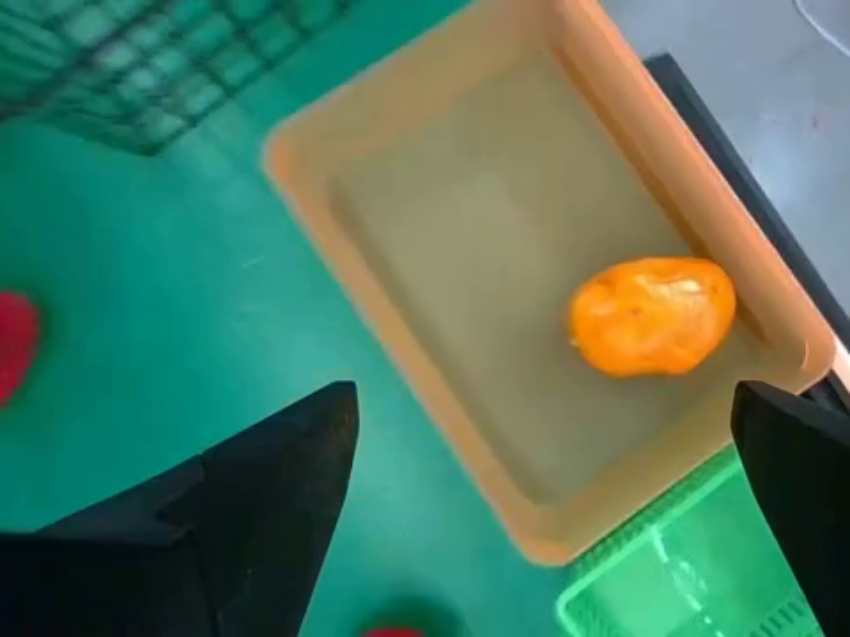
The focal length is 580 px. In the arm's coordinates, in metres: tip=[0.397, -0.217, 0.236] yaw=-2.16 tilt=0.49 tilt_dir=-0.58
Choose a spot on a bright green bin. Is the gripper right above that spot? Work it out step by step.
Bright green bin: pixel (687, 575)
Spot straight below the gripper: (523, 399)
Offset right in the image ≈ 0.097 m
Offset up in the image ≈ -0.101 m
Image right, in the arm's axes = (cos(yaw), sin(yaw)) = (cos(-2.16), sin(-2.16)) = (-0.556, -0.831)
Image up, in the arm's axes = (-sin(yaw), cos(yaw)) = (0.831, -0.556)
Move = offset right × image right + offset up × image up = 0.097 × (-0.556, -0.831) + (-0.101) × (0.831, -0.556) = (-0.138, -0.024) m
New position = tip + move = (0.397, -0.217) + (-0.138, -0.024) = (0.259, -0.241) m
Distance to move = √((-0.138)² + (-0.024)²) = 0.140 m
Lined up (within 0.02 m)? 0.140 ≥ 0.02, so no
